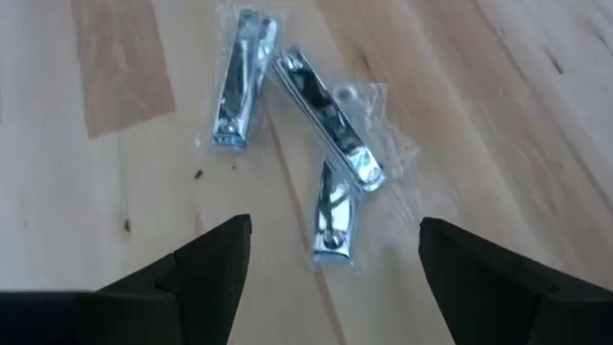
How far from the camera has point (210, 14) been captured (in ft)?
0.578

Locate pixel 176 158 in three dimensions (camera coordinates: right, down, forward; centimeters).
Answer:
(-6.2, -0.7, 15.2)

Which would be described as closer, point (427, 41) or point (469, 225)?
point (469, 225)

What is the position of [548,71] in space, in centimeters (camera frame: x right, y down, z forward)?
(11.6, -4.9, 15.3)

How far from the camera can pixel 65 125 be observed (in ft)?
0.529

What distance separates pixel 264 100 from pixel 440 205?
95mm

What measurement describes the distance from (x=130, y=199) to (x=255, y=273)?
69 millimetres

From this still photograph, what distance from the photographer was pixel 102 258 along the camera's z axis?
0.140m

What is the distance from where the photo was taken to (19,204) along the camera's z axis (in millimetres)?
150

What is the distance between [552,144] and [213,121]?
156mm

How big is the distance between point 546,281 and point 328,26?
0.490ft

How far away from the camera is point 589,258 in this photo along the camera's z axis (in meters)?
0.128

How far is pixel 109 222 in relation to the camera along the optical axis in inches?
5.69

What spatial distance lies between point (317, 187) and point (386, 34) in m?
0.088

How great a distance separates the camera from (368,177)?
127mm

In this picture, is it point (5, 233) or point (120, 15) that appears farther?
point (120, 15)

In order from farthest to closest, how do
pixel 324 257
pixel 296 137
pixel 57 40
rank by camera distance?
pixel 57 40, pixel 296 137, pixel 324 257

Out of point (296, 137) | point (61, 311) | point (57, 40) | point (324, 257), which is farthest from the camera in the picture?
point (57, 40)

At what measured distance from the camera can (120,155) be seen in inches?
6.07

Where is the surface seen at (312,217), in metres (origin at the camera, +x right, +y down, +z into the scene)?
(0.003, 0.020, 0.139)

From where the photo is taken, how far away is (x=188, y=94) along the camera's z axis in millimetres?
162

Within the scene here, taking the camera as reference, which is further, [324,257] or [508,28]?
[508,28]
